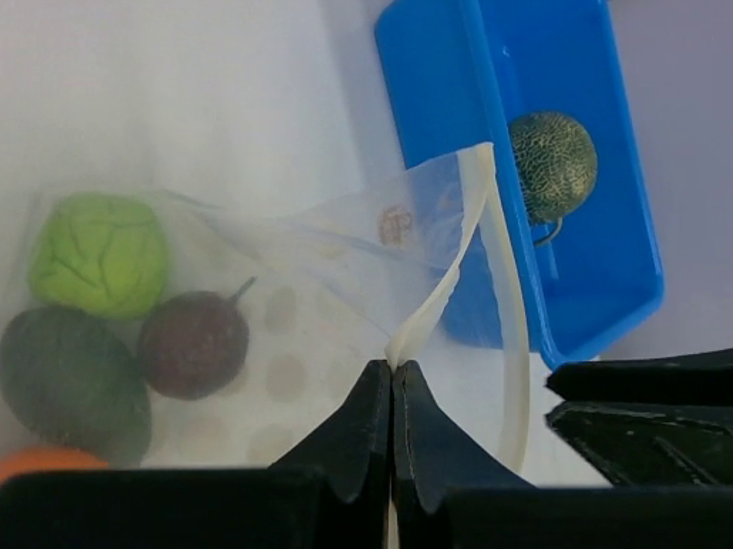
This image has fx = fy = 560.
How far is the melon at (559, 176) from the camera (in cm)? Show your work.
Physical size ≈ 10.4 cm
Edges: (545, 113), (568, 213)
Size in the image = √((568 - 545)² + (213 - 113)²) = 103 px
Depth = focal length × physical size / size in the image = 560 × 10.4 / 103 = 56.5 cm
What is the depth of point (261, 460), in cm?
37.2
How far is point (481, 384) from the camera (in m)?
0.586
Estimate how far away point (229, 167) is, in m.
0.402
